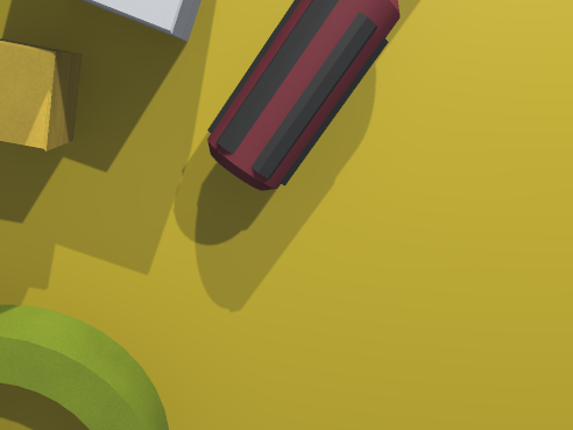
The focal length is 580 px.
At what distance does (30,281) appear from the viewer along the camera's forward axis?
7.64 inches

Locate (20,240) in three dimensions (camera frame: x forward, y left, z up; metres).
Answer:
(0.191, 0.089, -0.009)

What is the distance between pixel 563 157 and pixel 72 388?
0.571 feet

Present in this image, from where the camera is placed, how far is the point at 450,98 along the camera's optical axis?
0.620 feet

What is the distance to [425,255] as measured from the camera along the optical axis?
0.20 meters

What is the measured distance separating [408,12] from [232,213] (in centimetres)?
8.3

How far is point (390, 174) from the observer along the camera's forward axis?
193 millimetres

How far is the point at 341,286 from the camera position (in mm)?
202

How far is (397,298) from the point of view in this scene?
0.20 m

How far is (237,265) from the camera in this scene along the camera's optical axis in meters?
0.20

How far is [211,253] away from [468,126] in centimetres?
9.3

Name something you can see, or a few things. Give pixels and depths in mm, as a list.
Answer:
- screwdriver [306, 70]: 158 mm
- block [12, 91]: 154 mm

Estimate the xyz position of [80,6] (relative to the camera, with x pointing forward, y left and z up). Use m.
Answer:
(0.175, 0.062, 0.063)

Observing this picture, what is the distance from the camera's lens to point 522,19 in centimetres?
18.5

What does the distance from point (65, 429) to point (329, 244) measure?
118mm
